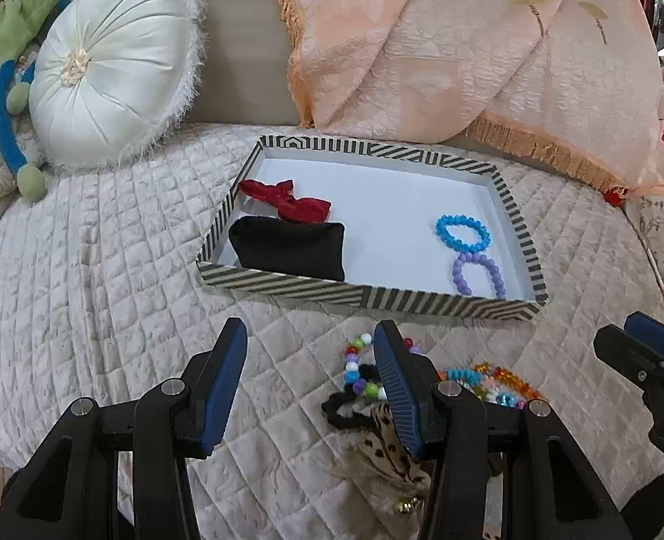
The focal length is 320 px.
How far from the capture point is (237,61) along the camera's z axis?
1.507 ft

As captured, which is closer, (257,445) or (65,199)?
(257,445)

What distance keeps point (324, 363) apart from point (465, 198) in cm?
28.4

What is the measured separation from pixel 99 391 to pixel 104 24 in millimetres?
526

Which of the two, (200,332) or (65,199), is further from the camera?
(65,199)

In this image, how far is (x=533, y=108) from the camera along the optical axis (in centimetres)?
38.8

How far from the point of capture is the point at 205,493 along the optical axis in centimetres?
17.4

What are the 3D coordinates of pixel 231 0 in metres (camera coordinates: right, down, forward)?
(-0.162, -0.455, 0.379)

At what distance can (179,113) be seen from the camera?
39.7 cm

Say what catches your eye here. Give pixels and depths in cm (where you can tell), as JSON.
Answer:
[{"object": "leopard-print hair tie", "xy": [380, 457]}, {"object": "white round cushion", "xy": [111, 71], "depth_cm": 32.7}]

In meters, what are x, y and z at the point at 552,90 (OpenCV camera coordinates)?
(0.365, -0.278, 0.363)

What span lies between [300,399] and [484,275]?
22.1cm

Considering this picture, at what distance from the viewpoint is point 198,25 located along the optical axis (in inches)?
14.59

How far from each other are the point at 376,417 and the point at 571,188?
541mm

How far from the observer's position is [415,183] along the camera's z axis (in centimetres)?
40.1

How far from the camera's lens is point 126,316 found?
0.258m

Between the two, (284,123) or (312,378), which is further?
(284,123)

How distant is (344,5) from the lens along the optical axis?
344mm
